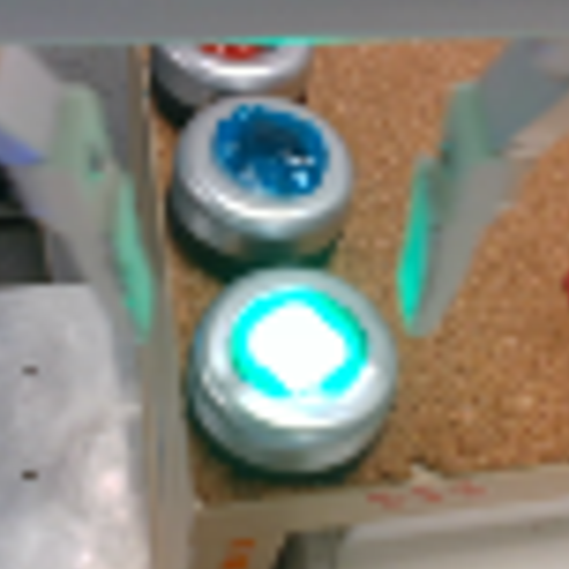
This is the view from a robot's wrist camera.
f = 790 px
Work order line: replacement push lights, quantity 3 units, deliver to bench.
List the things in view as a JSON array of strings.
["silver round light with a glowing green-white center", "silver round light with a blue center", "silver round light with a red center", "gripper fingers", "brown speckled cork-like surface", "light-colored tray edge", "grey metal surface with small holes"]
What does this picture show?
A gripper's two fingers reach over a row of round silver push lights on a brown, cork-like surface, with the nearest one glowing bright green-white.
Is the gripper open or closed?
Open
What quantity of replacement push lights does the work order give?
3 units
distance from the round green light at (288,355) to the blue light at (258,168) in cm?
Roughly 8 cm
